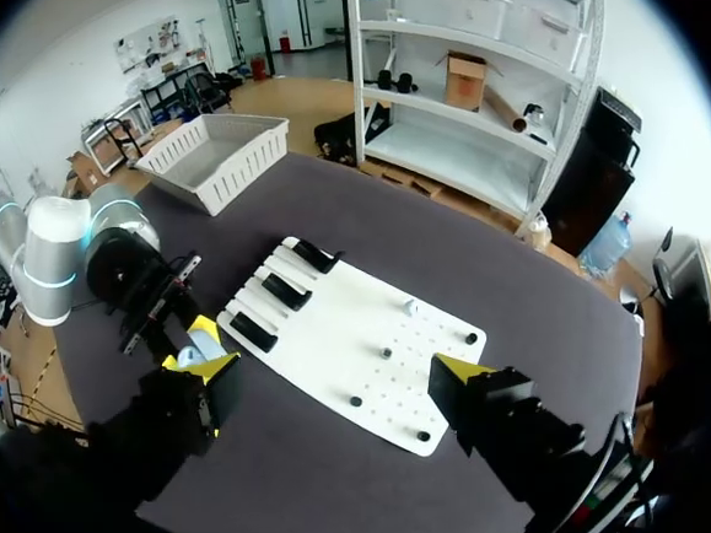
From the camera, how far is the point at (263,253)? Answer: 0.358 meters
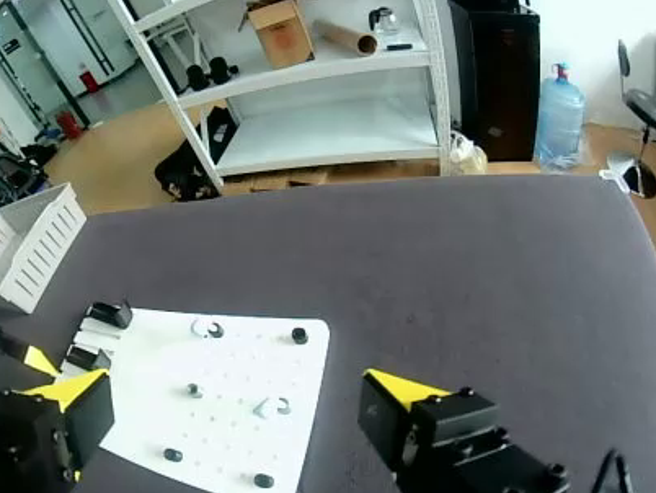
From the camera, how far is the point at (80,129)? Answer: 3.520 meters
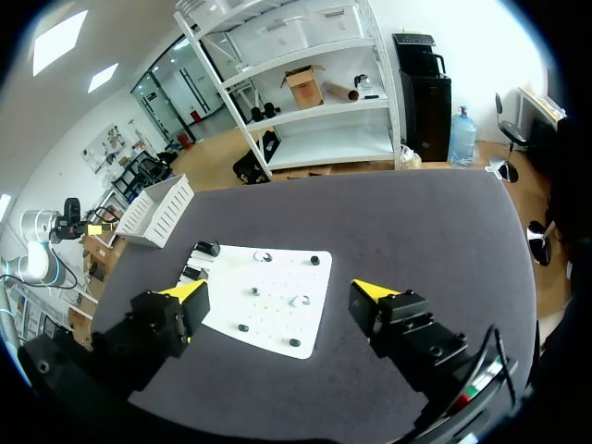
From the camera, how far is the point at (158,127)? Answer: 3.717 meters
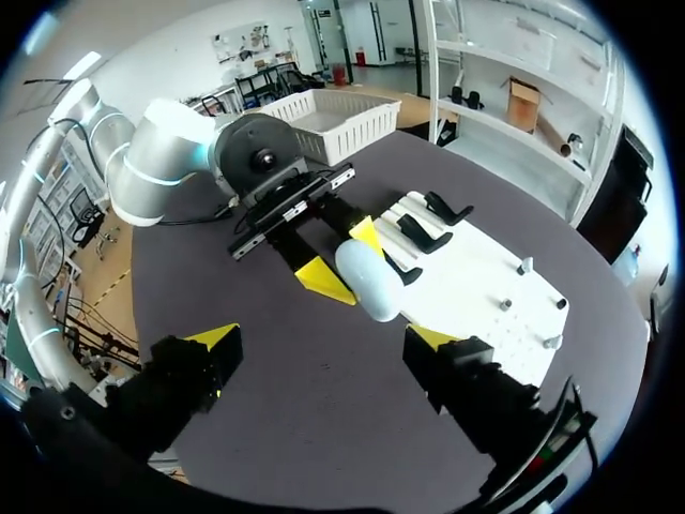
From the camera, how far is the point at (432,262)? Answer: 0.242 meters
